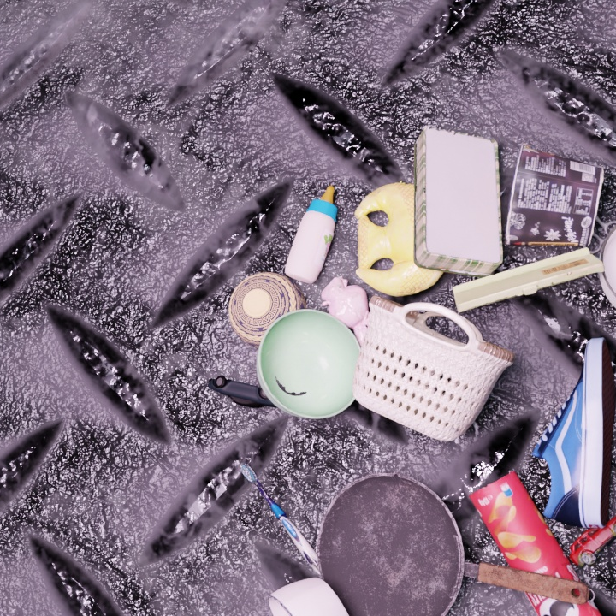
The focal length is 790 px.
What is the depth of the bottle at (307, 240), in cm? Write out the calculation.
Opposite edges: (332, 185), (298, 281)
True size across the line of sight ≈ 14.7 cm
Apparent size = √((332 − 298)² + (281 − 185)²) = 102 px
Depth = focal length × true size / apparent size = 790 × 14.7 / 102 = 113.9 cm
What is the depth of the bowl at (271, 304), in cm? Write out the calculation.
Opposite edges: (232, 328), (291, 280)
True size across the line of sight ≈ 10.8 cm
Apparent size = √((291 − 232)² + (328 − 280)²) = 76 px
Depth = focal length × true size / apparent size = 790 × 10.8 / 76 = 112.3 cm
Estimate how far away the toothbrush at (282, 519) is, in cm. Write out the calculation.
Opposite edges: (240, 464), (320, 569)
True size across the line of sight ≈ 18.1 cm
Apparent size = √((320 − 240)² + (569 − 464)²) = 132 px
Depth = focal length × true size / apparent size = 790 × 18.1 / 132 = 108.3 cm
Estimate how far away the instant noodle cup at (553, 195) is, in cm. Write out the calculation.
Opposite edges: (554, 154), (537, 245)
True size across the line of sight ≈ 12.1 cm
Apparent size = √((554 − 537)² + (245 − 154)²) = 93 px
Depth = focal length × true size / apparent size = 790 × 12.1 / 93 = 102.8 cm
